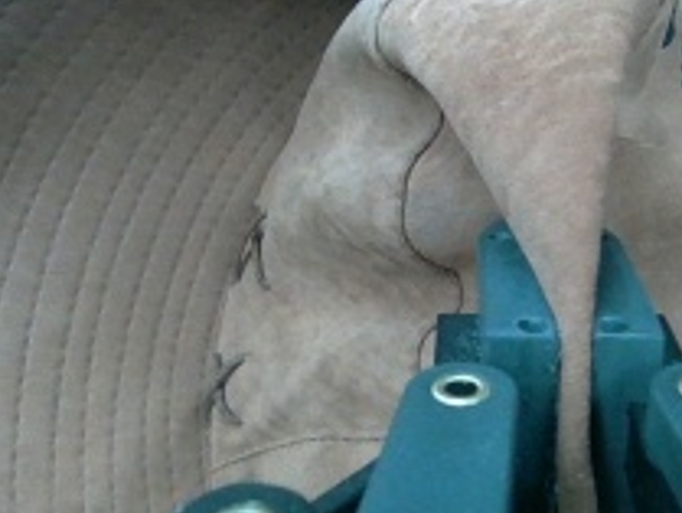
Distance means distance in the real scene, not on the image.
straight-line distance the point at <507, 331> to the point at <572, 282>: 1.1cm.
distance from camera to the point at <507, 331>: 8.2cm.
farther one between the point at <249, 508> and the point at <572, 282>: The point at <572, 282>.
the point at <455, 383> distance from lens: 7.4cm.
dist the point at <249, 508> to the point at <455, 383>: 2.4cm.
